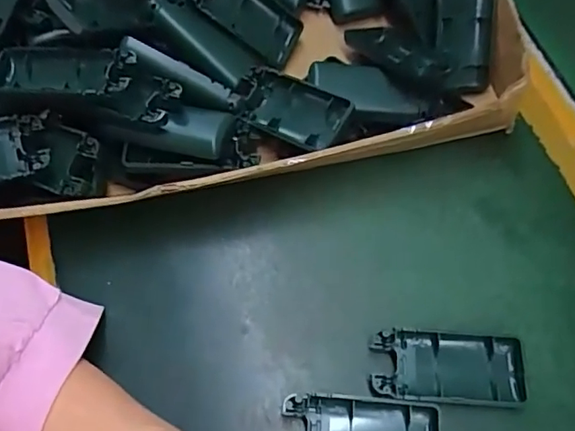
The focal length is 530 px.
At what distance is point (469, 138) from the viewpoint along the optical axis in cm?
41.6

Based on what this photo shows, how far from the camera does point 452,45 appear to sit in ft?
1.428

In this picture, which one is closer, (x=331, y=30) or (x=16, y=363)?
(x=16, y=363)

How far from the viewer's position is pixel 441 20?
41.4 cm

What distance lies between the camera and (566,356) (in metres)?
0.341

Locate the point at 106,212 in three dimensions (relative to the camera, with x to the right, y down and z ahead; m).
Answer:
(-0.131, -0.002, 0.377)

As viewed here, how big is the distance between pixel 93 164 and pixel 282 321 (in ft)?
0.539

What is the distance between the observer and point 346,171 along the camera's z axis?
1.321ft

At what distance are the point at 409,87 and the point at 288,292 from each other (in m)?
0.173

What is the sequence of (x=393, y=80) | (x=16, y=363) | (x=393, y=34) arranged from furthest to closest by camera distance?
(x=393, y=34)
(x=393, y=80)
(x=16, y=363)

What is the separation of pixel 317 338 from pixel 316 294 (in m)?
0.031

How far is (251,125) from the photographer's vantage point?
39.4cm

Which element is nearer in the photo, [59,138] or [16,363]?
[16,363]

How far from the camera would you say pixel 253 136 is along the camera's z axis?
0.393 metres

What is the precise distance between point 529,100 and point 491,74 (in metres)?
0.036

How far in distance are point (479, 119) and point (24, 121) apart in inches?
12.09

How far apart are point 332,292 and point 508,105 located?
0.173 meters

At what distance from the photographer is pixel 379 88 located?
15.95 inches

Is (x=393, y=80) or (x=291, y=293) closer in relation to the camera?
(x=291, y=293)

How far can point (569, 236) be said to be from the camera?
38.5 centimetres

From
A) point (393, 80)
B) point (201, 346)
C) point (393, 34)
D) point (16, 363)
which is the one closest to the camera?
point (16, 363)

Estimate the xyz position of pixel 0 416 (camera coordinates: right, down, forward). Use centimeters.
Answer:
(-14.9, 10.4, 26.1)

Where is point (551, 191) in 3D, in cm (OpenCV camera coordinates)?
(19.4, -1.7, 40.0)
